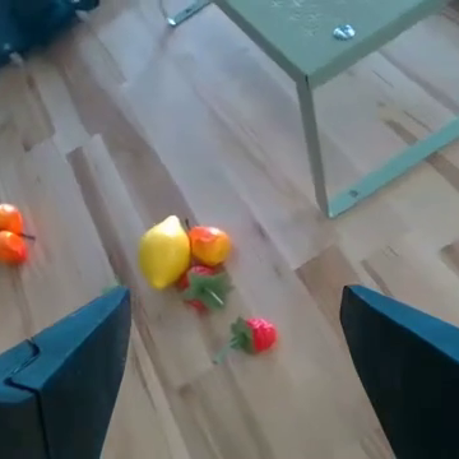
Planning a pinch grasp on the yellow lemon: how wide is it?
=> around 45 millimeters
Tell me how far into the scene the yellow lemon sits, measured from the camera.
=> around 322 millimeters
